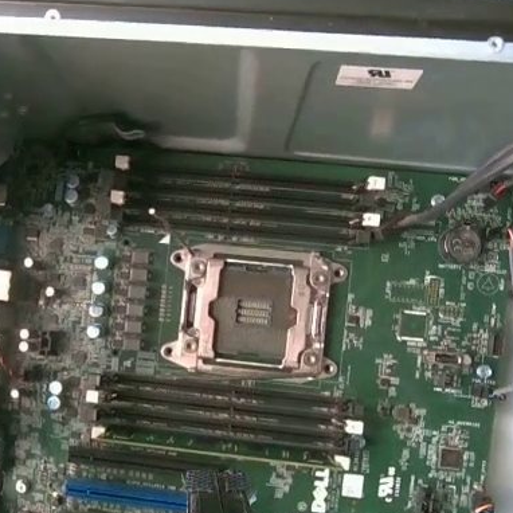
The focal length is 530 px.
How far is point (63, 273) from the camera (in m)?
0.323
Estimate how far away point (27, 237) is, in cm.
32.5
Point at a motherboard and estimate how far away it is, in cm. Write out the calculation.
Location: (223, 313)
Endpoints: (9, 352), (497, 370)
Span in the image = sqrt((497 - 9)^2 + (370 - 352)^2) = 488 px
True span ≈ 28.9 cm
Depth = focal length * true span / span in the image = 530 * 28.9 / 488 = 31.4 cm
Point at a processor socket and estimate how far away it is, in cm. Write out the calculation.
Location: (254, 306)
Endpoints: (182, 305), (325, 319)
Span in the image = sqrt((325 - 182)^2 + (319 - 305)^2) = 144 px
True span ≈ 8.3 cm
Depth = focal length * true span / span in the image = 530 * 8.3 / 144 = 30.5 cm
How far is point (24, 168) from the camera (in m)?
0.326
